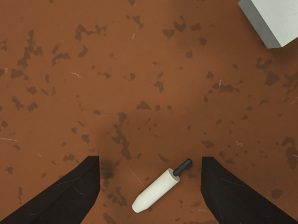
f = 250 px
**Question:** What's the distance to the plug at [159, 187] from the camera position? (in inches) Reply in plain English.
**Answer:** Around 5.8 inches.

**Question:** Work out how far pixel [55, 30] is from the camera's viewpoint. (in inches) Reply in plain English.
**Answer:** Pixel [55, 30] sits about 5.8 inches away.

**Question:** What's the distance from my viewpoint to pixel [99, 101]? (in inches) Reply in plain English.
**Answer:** 6.0 inches.

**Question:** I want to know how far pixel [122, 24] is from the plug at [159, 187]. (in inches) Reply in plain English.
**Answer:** Looks like 3.8 inches.

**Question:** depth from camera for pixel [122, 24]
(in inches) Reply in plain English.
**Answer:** It's 5.5 inches away.

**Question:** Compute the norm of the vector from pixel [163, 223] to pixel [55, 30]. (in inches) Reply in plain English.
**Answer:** I get 5.5 inches.

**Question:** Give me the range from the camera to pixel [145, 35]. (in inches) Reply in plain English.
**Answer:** Roughly 5.5 inches from the viewpoint.

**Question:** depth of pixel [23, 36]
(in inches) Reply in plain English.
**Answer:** It's roughly 5.9 inches from the lens.

